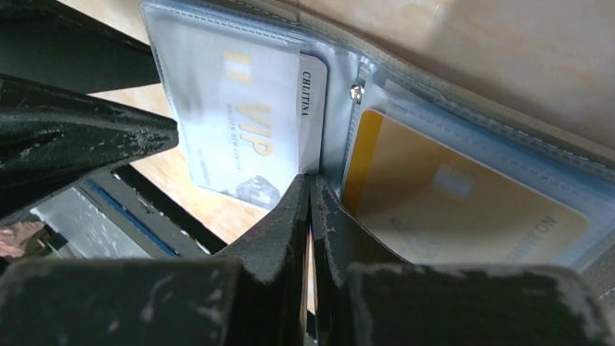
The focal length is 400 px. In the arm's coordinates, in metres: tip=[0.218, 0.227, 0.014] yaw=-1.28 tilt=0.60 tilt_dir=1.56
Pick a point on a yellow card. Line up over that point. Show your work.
Yellow card: at (448, 211)
Spot straight below the gripper: (316, 175)
Error right in the image ≈ 0.050 m
Error up in the image ≈ 0.029 m, after correcting for the viewing angle (in raw pixels, the point is below the landing spot)
Image right, in the arm's axes = (cos(yaw), sin(yaw)) = (cos(-1.28), sin(-1.28)) = (0.287, -0.958)
Image up, in the arm's axes = (-sin(yaw), cos(yaw)) = (0.958, 0.287)
Move = error right * image right + error up * image up = 0.050 * (0.287, -0.958) + 0.029 * (0.958, 0.287) = (0.042, -0.040) m
Target = tip + move = (0.218, 0.227) + (0.042, -0.040) = (0.260, 0.187) m
Distance to move = sqrt(0.042^2 + (-0.040)^2) = 0.058 m
Lined up before moving (within 0.02 m)? 0.058 >= 0.02, so no
